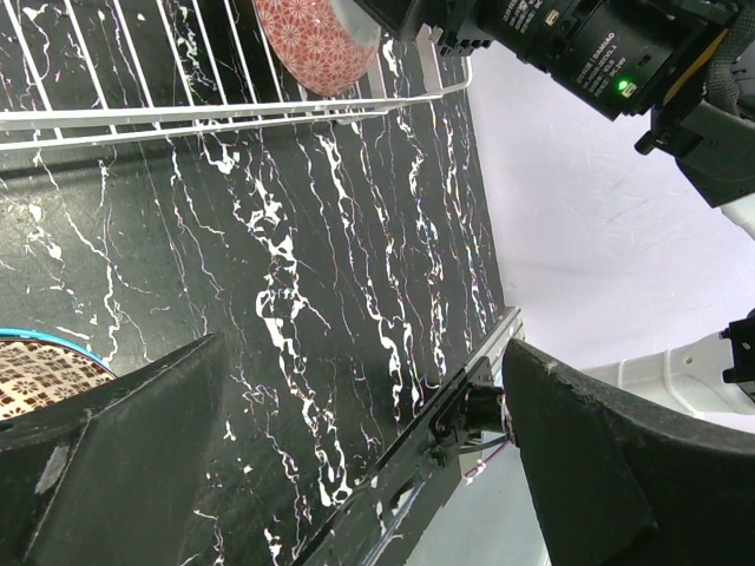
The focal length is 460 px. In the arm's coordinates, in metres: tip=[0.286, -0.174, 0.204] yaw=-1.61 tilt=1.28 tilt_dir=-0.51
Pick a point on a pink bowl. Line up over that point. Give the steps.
Pink bowl: pixel (326, 40)
Where the gripper would land: (82, 348)
Offset right in the picture: about 0.098 m
Offset up in the picture: about 0.213 m
Picture right, in the arm's axes = (cos(yaw), sin(yaw)) = (cos(-1.61), sin(-1.61)) = (-0.039, -0.999)
Picture up, in the arm's axes = (-sin(yaw), cos(yaw)) = (0.999, -0.039)
Move = offset right * picture right + offset up * picture up = 0.098 * (-0.039, -0.999) + 0.213 * (0.999, -0.039) = (0.209, -0.106) m
Target = tip + move = (0.286, -0.174) + (0.209, -0.106) = (0.495, -0.280) m
Distance to move = sqrt(0.209^2 + (-0.106)^2) = 0.234 m
Lined up before the move (within 0.02 m)? 0.234 >= 0.02, so no
